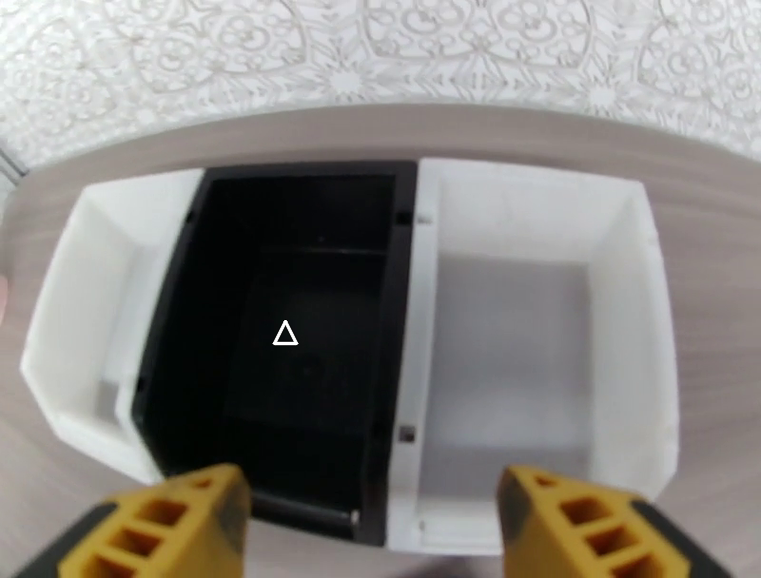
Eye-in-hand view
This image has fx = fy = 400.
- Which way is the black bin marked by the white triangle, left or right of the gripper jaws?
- left
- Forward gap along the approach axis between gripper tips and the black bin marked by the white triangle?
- 143mm
